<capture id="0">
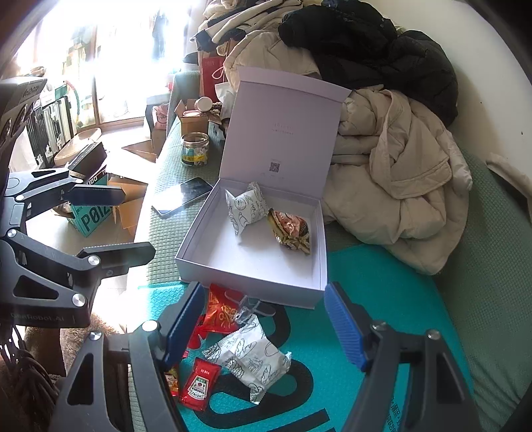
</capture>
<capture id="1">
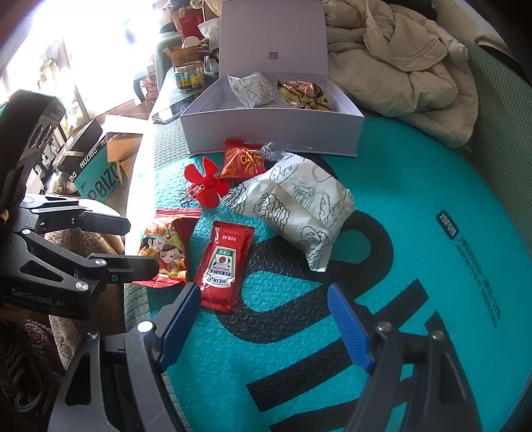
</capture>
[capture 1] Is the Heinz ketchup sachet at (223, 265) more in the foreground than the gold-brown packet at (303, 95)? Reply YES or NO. YES
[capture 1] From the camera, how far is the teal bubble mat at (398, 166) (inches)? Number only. 9.4
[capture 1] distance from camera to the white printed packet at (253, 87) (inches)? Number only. 11.4
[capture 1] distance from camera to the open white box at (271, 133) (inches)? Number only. 8.8
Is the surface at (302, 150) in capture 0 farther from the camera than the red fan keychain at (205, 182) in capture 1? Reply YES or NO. YES
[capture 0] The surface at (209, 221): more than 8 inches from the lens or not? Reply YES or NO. YES
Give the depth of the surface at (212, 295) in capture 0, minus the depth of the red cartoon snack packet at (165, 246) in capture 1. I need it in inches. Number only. 5.0
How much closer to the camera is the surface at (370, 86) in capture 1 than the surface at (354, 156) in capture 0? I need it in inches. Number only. 4.9
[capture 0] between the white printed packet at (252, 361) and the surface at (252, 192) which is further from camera surface at (252, 192)
